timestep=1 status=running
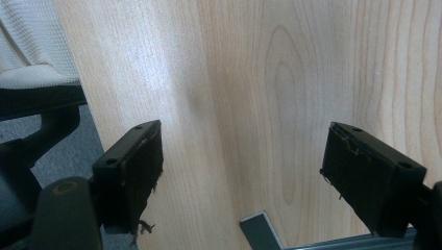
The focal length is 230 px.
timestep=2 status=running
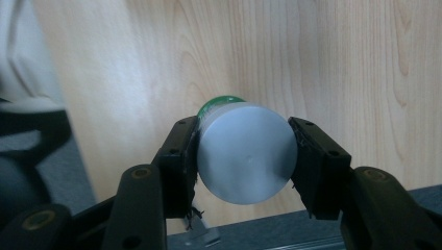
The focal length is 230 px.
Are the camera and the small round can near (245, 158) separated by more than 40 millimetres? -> Yes
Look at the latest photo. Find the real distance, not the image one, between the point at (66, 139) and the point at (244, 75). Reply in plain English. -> Looks like 392 millimetres.
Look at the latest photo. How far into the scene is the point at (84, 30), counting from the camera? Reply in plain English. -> Roughly 202 millimetres from the viewpoint.
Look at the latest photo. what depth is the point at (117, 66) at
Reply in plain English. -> Looks like 211 millimetres.
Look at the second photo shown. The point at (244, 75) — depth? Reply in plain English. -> Looks like 222 millimetres.
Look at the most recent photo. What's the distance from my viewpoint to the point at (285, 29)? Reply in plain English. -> Estimated at 214 millimetres.
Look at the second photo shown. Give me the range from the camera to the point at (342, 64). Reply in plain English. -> 226 millimetres.
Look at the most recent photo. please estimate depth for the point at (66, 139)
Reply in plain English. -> 435 millimetres.
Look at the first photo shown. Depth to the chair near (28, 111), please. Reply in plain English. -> Looks like 283 millimetres.
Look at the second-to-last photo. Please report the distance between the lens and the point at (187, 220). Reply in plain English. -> Looks like 168 millimetres.
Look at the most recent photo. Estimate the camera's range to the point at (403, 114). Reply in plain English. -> 244 millimetres or so.
